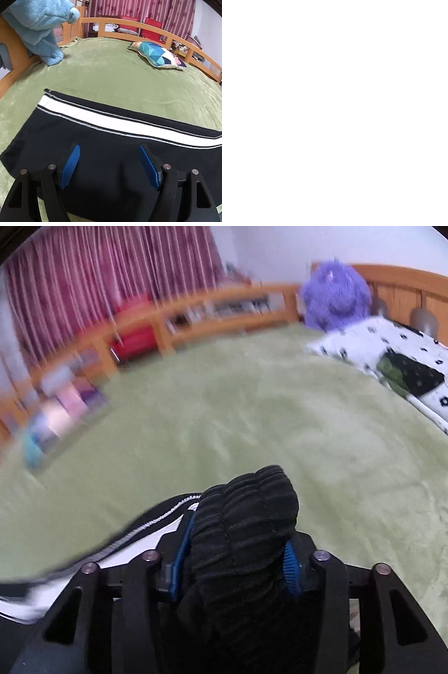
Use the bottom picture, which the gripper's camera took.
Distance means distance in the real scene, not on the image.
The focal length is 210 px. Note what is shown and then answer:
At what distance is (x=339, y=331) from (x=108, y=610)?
0.84 m

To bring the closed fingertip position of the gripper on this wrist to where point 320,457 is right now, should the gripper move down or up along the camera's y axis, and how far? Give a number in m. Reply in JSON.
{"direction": "up", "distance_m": 0.033}

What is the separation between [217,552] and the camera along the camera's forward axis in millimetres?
85

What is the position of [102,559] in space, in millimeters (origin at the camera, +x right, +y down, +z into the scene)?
(-162, 139, 219)

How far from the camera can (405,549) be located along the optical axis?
14.4 cm

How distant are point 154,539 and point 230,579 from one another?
180 millimetres

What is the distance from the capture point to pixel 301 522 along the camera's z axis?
0.699ft

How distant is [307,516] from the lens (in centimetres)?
21.5

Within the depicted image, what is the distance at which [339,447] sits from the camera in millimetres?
283

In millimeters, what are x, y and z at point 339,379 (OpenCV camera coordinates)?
(281, -178, 451)

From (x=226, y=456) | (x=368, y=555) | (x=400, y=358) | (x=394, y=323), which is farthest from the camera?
(x=394, y=323)

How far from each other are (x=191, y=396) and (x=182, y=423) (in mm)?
125

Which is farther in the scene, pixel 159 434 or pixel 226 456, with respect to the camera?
pixel 159 434

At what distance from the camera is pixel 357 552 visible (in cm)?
16.6

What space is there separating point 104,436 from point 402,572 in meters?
0.64

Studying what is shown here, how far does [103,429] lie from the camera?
0.54 meters

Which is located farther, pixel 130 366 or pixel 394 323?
pixel 130 366

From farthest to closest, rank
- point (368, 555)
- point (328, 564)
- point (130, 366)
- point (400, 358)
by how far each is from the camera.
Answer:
point (130, 366), point (400, 358), point (368, 555), point (328, 564)

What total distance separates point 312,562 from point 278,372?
546 millimetres

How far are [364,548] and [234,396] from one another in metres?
0.40

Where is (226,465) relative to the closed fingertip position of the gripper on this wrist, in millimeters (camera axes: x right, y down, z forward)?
(-5, -21, 183)

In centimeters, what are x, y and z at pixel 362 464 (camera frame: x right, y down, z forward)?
(19.1, 1.8, 24.8)

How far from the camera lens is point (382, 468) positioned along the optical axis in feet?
0.76

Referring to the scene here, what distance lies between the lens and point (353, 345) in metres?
0.51

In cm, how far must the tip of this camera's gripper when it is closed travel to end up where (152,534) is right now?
15.4

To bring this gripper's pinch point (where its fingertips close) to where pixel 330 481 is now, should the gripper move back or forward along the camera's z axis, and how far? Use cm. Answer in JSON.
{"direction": "forward", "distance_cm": 11.7}
